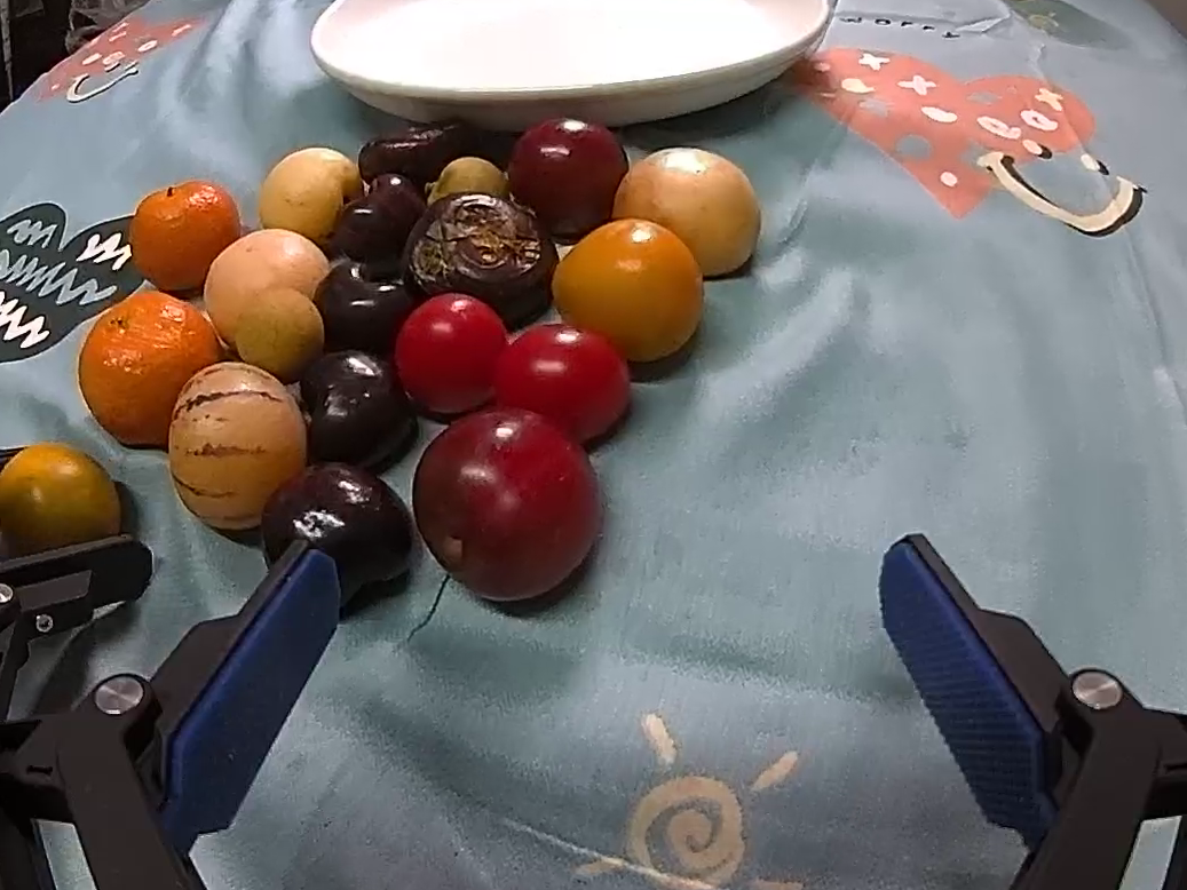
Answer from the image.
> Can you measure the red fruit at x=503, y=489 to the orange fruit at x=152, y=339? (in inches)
4.6 in
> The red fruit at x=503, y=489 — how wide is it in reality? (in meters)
0.040 m
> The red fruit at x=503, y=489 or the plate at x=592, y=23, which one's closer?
the red fruit
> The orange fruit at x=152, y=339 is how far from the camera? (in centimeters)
16.7 cm
